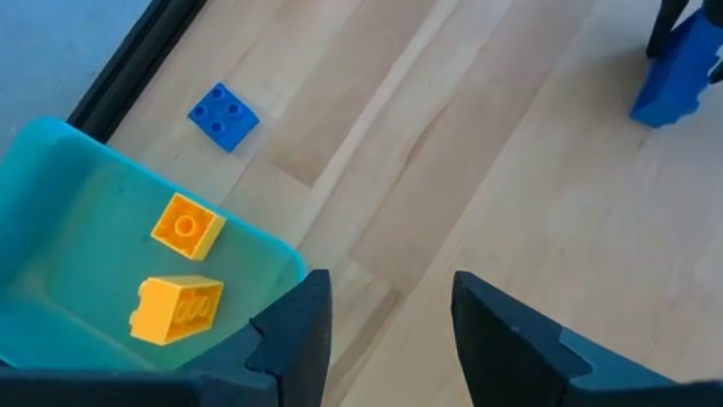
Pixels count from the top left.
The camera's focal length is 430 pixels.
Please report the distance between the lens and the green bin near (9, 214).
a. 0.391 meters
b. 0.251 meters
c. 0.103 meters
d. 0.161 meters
b
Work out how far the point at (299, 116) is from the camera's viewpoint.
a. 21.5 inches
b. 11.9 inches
b
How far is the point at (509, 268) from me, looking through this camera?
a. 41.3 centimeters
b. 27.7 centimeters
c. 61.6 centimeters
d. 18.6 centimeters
b
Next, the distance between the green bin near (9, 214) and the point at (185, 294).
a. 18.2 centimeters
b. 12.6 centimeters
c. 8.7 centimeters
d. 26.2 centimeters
b
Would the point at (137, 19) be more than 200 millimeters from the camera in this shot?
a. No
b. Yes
b
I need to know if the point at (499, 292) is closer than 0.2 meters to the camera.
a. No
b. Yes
b
